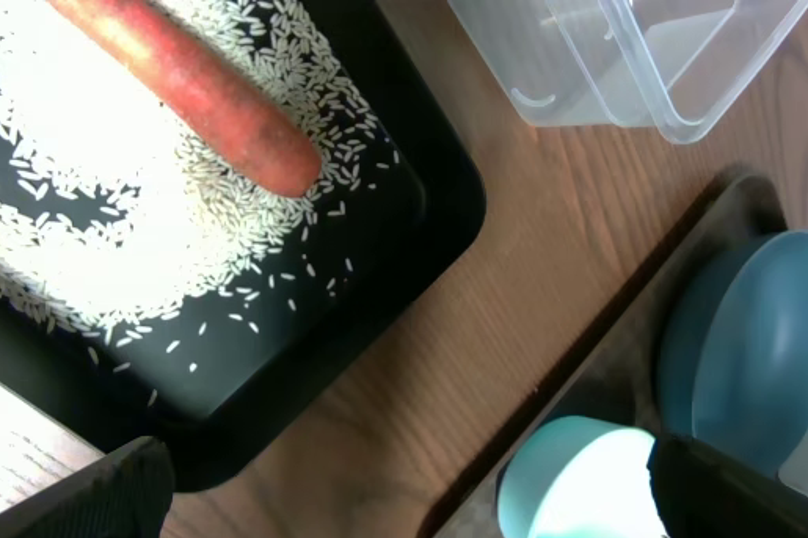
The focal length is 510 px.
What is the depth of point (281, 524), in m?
0.27
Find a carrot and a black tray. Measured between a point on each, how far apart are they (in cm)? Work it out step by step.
Carrot: pixel (237, 119), depth ~ 18.9 cm
Black tray: pixel (218, 421), depth ~ 23.1 cm
Difference in the image plane ~ 12.6 cm
Depth difference = 23.1 - 18.9 = 4.2 cm
Straight-line distance = sqrt(difference in the image plane**2 + depth difference**2) = sqrt(12.6**2 + 4.2**2) = 13.3 cm
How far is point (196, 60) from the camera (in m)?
0.18
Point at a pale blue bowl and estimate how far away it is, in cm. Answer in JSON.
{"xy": [752, 334], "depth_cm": 43.3}
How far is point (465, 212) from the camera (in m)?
0.24
